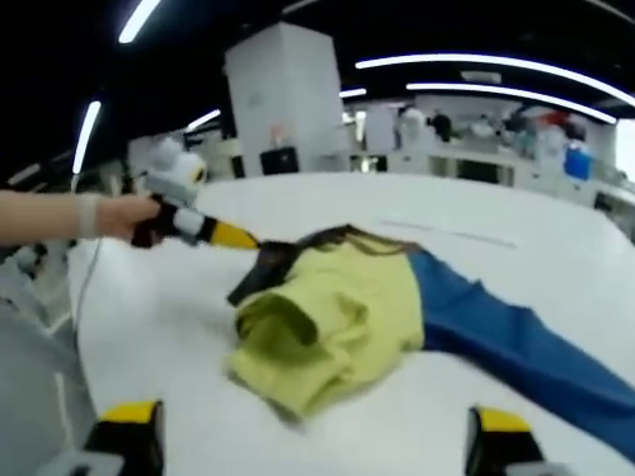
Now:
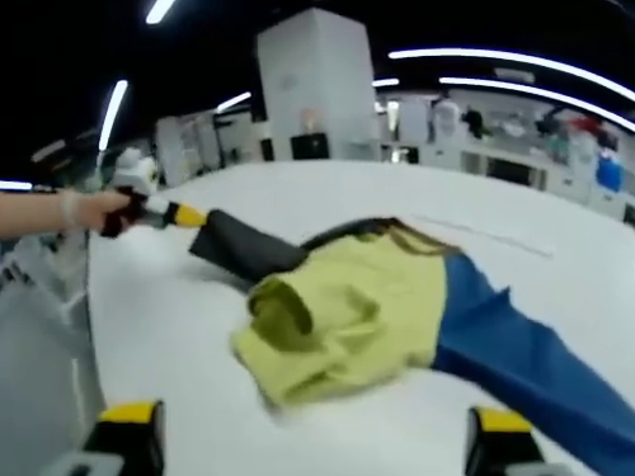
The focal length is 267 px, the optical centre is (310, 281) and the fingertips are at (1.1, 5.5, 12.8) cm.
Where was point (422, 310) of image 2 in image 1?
[403, 308]
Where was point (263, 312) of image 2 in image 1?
[255, 331]
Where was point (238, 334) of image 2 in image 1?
[230, 357]
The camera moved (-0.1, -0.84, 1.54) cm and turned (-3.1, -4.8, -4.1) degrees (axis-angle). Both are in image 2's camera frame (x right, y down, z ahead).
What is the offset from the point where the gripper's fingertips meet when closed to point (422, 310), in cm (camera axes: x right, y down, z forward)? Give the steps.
Same point in image 1: (403, 308)
Lens distortion: small
Without the rotation = (403, 308) rotated by (3.1, 4.8, 4.1) degrees = (427, 302)
Disparity in y = 302 − 310 = -8 px, too small to triangulate
Depth by eye ≈ 26.1 cm
Right of the camera ≈ 11.7 cm
Down from the camera ≈ 3.1 cm
Offset = (right, down, depth) − fingertips = (11.7, 3.1, 26.1) − (1.1, 5.5, 12.8) = (10.6, -2.4, 13.3) cm
Between the fingers? no
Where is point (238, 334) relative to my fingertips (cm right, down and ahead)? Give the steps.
Same point in image 1: (230, 357)
Lens distortion: too large to triangulate
Depth by eye ≈ 26.0 cm
Right of the camera ≈ -7.3 cm
Down from the camera ≈ 5.4 cm
Offset = (right, down, depth) − fingertips = (-7.3, 5.4, 26.0) − (1.1, 5.5, 12.8) = (-8.4, -0.1, 13.2) cm
Between the fingers? no
